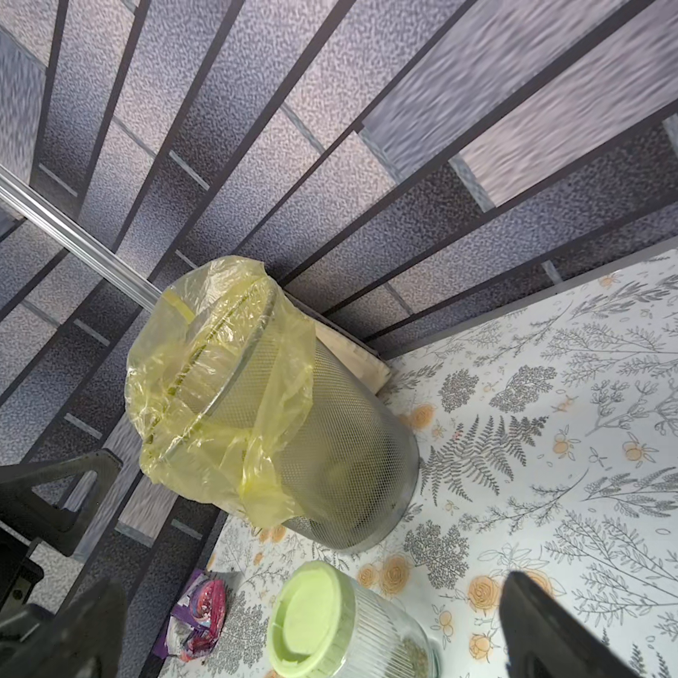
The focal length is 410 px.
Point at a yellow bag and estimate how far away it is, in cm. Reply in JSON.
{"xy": [235, 381], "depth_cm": 36.7}
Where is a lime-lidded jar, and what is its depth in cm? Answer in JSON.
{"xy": [347, 645], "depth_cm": 29.2}
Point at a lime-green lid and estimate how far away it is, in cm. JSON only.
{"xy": [311, 622], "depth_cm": 31.6}
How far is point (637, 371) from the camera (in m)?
0.373
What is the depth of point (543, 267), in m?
0.530
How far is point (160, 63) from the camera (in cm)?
51.2
